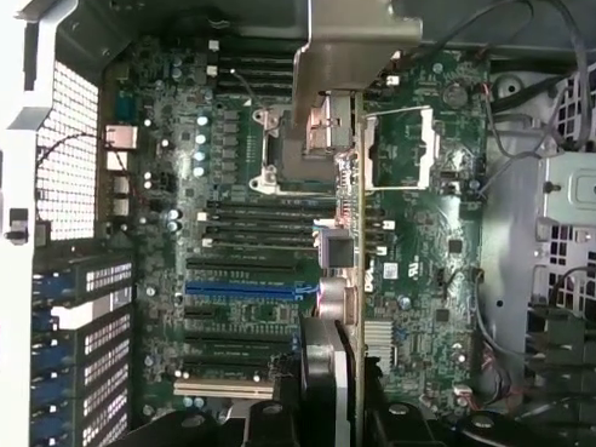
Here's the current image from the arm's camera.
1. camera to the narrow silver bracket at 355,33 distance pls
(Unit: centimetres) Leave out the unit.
10.4
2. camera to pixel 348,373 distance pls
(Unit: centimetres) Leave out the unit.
12.6
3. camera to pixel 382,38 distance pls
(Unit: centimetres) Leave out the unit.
10.5
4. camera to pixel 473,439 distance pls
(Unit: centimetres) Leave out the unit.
9.6
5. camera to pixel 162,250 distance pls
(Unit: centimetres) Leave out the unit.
39.6
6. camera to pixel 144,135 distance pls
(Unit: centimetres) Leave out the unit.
39.3
